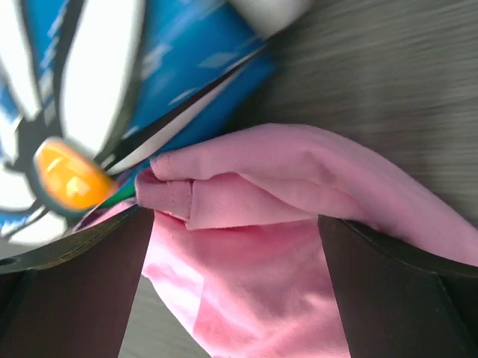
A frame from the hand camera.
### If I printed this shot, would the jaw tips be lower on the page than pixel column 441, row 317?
no

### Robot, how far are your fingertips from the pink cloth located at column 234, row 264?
0.03 meters

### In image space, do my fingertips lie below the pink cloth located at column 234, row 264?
no

